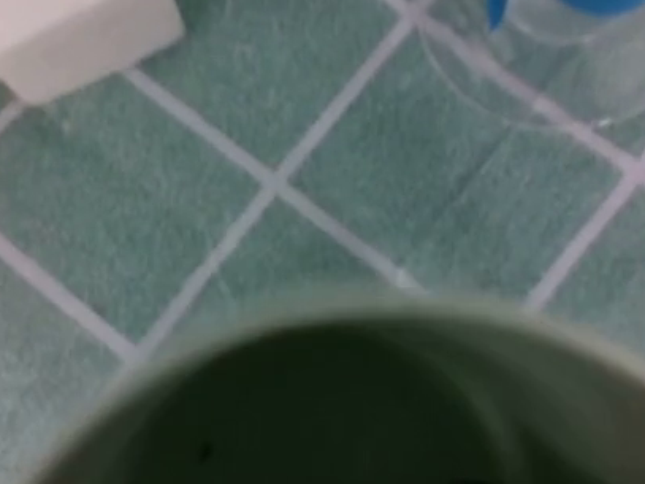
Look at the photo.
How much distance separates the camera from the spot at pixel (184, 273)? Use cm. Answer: 19.3 centimeters
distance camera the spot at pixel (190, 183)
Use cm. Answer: 19.7 centimeters
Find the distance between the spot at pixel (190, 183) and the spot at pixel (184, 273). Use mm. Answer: 19 millimeters
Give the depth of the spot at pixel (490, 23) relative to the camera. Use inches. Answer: 7.9 inches
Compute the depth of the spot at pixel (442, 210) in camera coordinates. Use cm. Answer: 19.5 centimeters
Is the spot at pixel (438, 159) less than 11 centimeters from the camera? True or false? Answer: false
